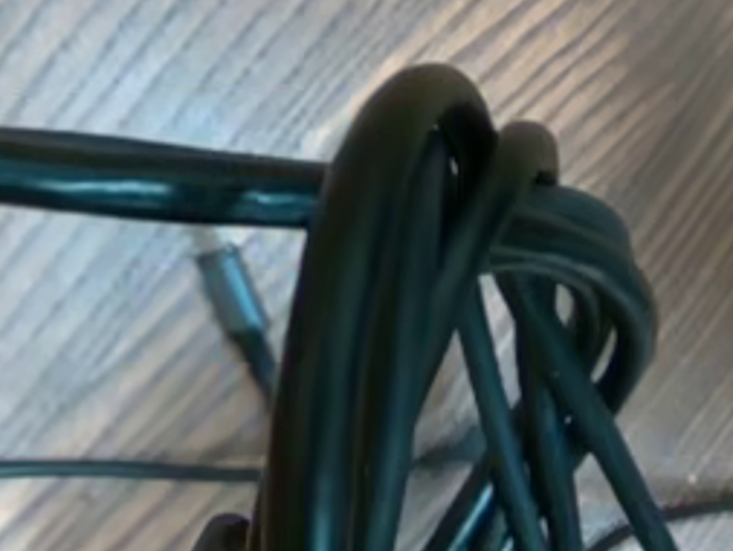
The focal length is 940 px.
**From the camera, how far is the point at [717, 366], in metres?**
0.270 metres

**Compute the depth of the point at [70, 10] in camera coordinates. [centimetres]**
25.1 centimetres

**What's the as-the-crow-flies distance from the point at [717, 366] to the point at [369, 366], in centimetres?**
22.1 centimetres

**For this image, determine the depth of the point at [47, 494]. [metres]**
0.242 metres

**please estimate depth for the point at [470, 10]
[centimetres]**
26.7 centimetres

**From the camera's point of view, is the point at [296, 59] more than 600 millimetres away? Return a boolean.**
false

